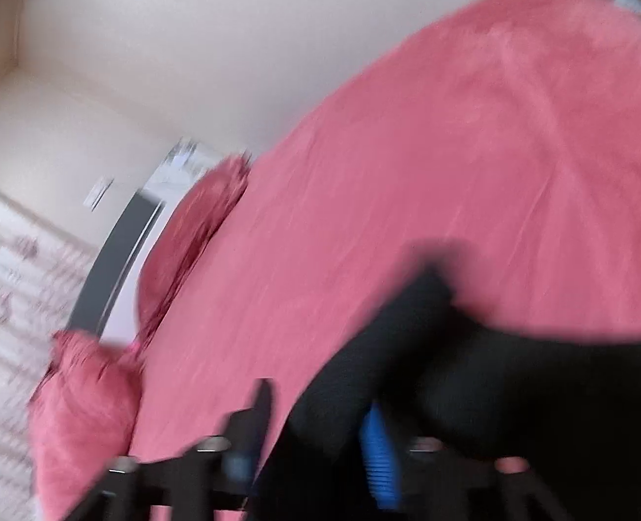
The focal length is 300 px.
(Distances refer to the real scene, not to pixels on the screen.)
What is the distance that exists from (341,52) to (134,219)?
4.777 feet

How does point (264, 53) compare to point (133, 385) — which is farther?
point (264, 53)

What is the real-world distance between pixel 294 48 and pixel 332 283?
1.47m

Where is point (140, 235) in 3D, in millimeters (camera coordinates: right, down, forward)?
(-1055, -183, 1562)

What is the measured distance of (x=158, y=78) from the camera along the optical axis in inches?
58.17

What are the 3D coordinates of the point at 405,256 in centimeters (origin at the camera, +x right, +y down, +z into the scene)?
(6.1, -0.4, 21.3)

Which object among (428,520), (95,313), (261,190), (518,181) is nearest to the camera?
(428,520)

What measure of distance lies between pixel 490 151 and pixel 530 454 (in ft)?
0.68

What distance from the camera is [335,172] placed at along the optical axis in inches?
15.37

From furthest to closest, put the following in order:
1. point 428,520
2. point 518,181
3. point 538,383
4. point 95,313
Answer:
point 95,313
point 518,181
point 538,383
point 428,520

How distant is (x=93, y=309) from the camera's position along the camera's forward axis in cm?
128.7

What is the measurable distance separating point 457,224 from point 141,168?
85.18 inches

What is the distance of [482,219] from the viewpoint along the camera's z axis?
0.18 metres

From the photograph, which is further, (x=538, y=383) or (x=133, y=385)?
(x=133, y=385)

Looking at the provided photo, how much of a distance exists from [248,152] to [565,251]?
2075 mm

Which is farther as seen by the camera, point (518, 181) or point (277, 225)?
point (277, 225)

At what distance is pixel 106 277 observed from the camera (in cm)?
138.0

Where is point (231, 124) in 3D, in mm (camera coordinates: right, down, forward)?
(-562, -896, 1768)

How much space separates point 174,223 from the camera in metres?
0.94

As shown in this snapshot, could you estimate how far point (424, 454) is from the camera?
6.7 centimetres

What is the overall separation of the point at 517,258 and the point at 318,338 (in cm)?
16.2

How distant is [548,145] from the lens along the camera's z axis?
0.16m

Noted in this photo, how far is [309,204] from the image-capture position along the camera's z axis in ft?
1.30
